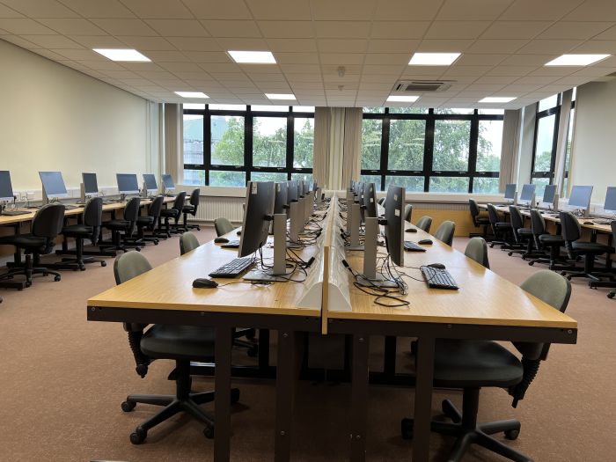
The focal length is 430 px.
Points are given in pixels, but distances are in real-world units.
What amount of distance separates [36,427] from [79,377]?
1.73 feet

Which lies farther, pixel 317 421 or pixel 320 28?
pixel 320 28

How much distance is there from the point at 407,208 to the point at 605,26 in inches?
119

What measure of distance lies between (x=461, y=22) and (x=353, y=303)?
374cm

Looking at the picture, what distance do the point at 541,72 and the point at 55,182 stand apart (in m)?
6.94

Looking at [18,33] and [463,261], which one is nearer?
[463,261]

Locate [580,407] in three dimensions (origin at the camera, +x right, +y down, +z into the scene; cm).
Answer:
(150, 97, 235)

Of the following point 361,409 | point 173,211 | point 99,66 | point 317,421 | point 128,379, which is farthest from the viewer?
point 173,211

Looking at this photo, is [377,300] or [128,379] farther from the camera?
[128,379]

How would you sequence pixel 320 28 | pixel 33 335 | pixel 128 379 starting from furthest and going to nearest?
pixel 320 28
pixel 33 335
pixel 128 379

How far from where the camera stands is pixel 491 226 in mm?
8773

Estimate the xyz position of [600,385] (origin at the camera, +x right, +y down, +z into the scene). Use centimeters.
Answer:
(181, 95, 264)

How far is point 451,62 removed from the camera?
572 centimetres

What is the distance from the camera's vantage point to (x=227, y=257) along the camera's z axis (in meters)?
2.71

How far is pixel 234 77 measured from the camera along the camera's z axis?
6785mm

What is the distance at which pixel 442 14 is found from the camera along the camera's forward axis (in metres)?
4.09

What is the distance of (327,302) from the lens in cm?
159

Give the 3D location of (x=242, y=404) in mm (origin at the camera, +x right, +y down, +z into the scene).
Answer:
(-347, 919, 2264)

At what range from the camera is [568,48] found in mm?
5020

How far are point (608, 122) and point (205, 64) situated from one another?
248 inches

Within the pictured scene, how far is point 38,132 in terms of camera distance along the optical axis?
603 centimetres

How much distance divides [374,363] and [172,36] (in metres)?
4.28

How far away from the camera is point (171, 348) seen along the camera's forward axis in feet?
6.09
